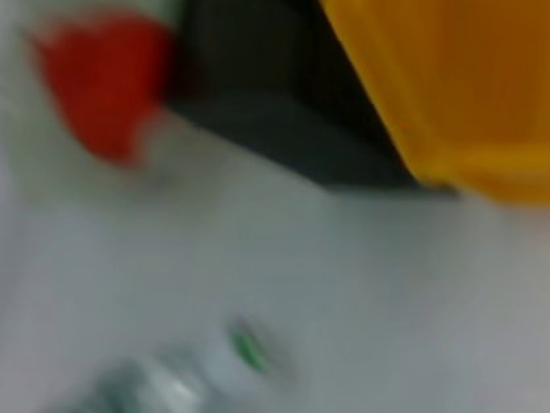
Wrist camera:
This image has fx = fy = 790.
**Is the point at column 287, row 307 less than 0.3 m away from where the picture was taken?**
No

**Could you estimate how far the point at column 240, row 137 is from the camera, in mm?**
Approximately 306 mm.

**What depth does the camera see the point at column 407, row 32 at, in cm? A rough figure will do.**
About 25 cm from the camera.

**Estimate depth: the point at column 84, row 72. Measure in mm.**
433 mm or so.

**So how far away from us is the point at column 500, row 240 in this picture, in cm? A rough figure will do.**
It's roughly 32 cm from the lens.

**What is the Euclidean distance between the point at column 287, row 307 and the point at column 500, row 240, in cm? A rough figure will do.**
12 cm or so.

